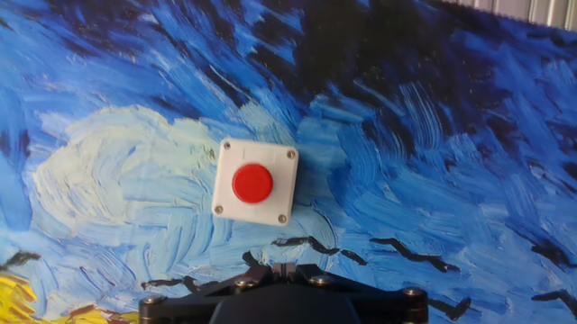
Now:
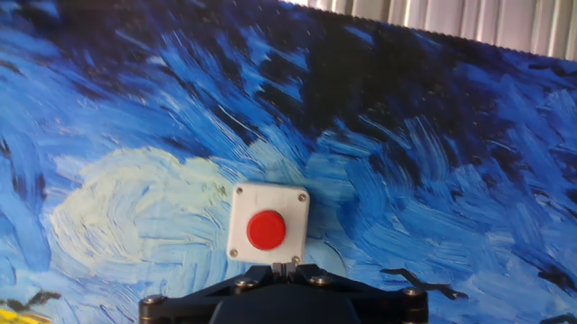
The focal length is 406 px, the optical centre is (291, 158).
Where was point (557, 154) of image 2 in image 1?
[554, 126]
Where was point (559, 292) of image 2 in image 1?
[552, 267]
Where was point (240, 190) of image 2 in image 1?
[227, 145]
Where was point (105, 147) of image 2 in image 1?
[93, 104]
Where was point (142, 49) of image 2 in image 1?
[134, 6]
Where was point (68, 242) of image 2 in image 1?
[51, 201]
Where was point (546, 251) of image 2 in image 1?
[541, 225]
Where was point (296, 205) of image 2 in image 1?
[284, 162]
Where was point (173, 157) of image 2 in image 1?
[161, 117]
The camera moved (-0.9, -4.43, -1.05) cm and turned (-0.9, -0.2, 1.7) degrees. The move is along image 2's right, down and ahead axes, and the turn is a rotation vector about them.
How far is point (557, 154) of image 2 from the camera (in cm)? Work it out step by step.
Match in image 1: (554, 126)
Lens distortion: small
Without the rotation = (554, 126) rotated by (0.9, 0.2, -1.7) degrees = (555, 112)
Disparity in y = 112 - 154 = -42 px
Pixels from centre = 112 - 158 = -46 px
Depth = (focal length * move down - pixels from centre * move ahead) / disparity = (406 * (-4.43) - (-46) * (-1.05)) / (-42) = (-1798.58 - 48.3) / (-42) = -1846.88 / (-42) = 44.0 cm
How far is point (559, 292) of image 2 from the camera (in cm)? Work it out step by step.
Match in image 1: (552, 267)
Lens distortion: small
Without the rotation = (552, 267) rotated by (0.9, 0.2, -1.7) degrees = (556, 253)
Disparity in y = 253 - 292 = -39 px
Pixels from centre = 253 - 158 = 95 px
Depth = (focal length * move down - pixels from centre * move ahead) / disparity = (406 * (-4.43) - 95 * (-1.05)) / (-39) = (-1798.58 - (-99.75)) / (-39) = -1698.83 / (-39) = 43.6 cm
